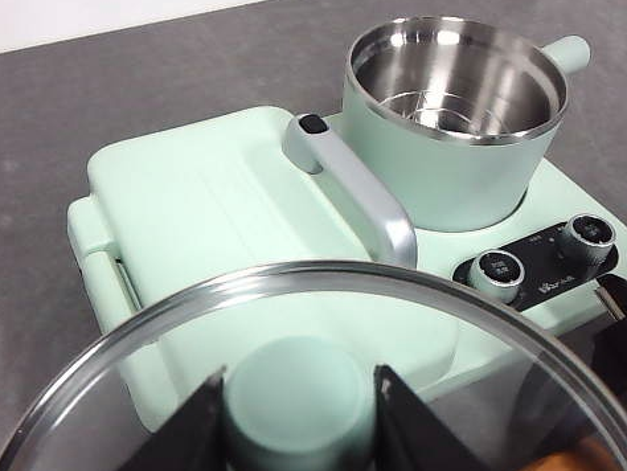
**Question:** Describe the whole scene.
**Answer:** A mint-green kitchen appliance sits on a dark grey surface, with a closed, hinged cooking section on the left and a metal-lined pot on the right. In the foreground is a clear glass lid with a metal rim and a mint-green knob between black gripper fingers. Part of a blurry orange-brown object shows at the bottom right.

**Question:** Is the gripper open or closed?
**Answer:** The gripper is closed around the round knob of the glass lid.

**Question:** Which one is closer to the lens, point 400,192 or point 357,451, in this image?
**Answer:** Point 357,451.

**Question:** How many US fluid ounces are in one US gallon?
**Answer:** There are 128 US fluid ounces in one US gallon.

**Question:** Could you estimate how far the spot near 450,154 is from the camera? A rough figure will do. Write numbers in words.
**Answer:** Fifteen inches.

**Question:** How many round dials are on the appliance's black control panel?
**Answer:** Two dials.

